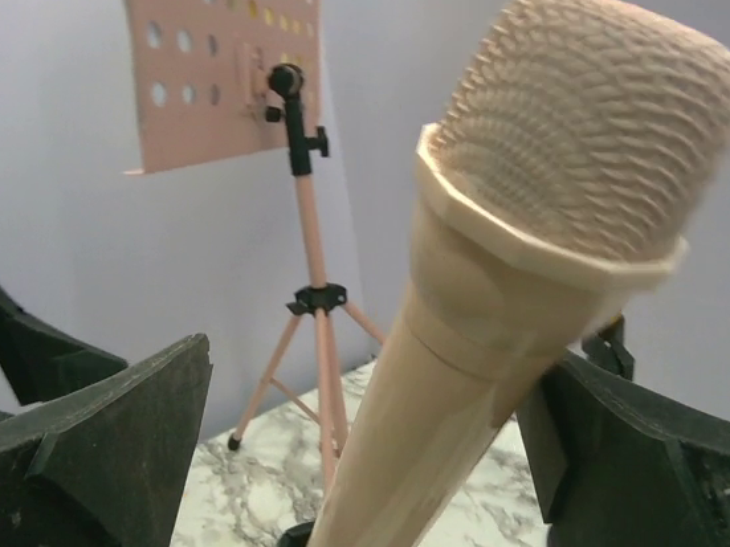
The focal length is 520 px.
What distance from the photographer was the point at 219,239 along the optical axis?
837 mm

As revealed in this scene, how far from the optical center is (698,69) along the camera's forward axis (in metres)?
0.074

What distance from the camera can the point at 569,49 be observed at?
80mm

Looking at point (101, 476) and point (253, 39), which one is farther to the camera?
point (253, 39)

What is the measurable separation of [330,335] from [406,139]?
1.198ft

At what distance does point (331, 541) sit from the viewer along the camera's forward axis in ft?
0.520

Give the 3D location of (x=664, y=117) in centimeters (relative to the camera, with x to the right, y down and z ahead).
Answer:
(4.5, -2.3, 7.6)

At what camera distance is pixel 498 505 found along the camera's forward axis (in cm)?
61.7

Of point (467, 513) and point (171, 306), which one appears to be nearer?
point (467, 513)

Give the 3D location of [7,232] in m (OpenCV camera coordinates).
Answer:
(-0.453, -0.052, 0.665)

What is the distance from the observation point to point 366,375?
96.9 centimetres

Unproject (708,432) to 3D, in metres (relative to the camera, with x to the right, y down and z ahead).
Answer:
(0.051, 0.024, 0.074)

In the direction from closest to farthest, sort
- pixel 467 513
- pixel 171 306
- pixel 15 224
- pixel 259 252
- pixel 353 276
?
pixel 467 513 < pixel 15 224 < pixel 171 306 < pixel 259 252 < pixel 353 276

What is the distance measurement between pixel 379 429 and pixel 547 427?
0.131 ft

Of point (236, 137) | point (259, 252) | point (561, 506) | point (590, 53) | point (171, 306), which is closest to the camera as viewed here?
point (590, 53)

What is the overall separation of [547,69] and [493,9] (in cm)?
64.1

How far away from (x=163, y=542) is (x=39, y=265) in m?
0.694

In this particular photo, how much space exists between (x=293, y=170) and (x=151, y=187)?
0.314 meters

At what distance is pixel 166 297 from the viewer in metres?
0.800

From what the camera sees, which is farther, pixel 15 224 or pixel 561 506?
pixel 15 224

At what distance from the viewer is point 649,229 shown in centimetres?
8.3

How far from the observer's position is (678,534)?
6.6 centimetres

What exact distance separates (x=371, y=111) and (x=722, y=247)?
55.5 centimetres
